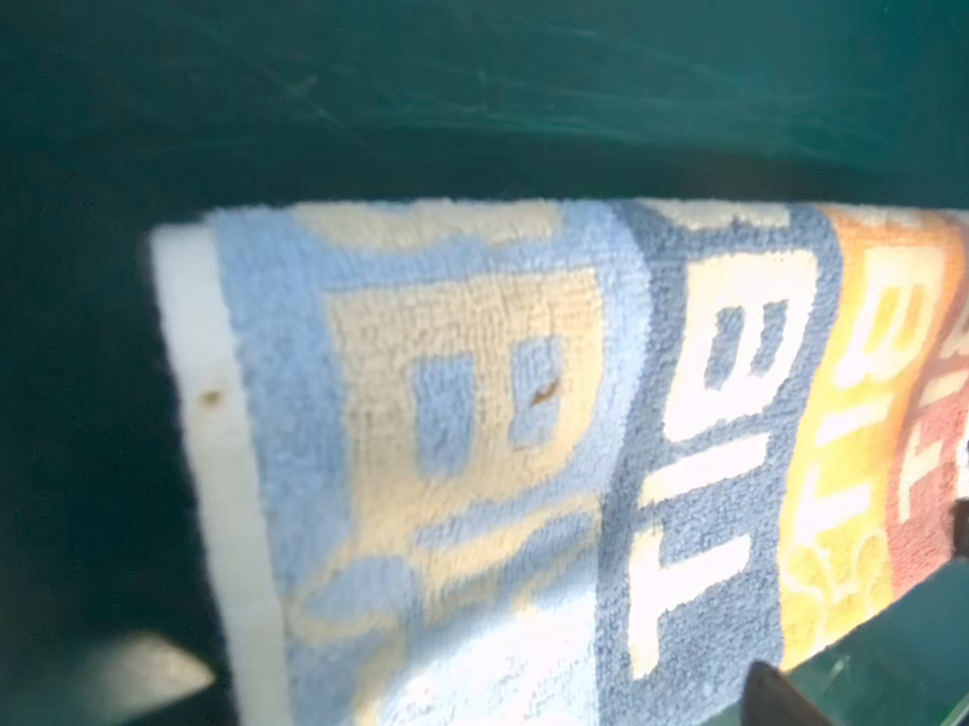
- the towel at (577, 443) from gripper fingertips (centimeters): 4.1
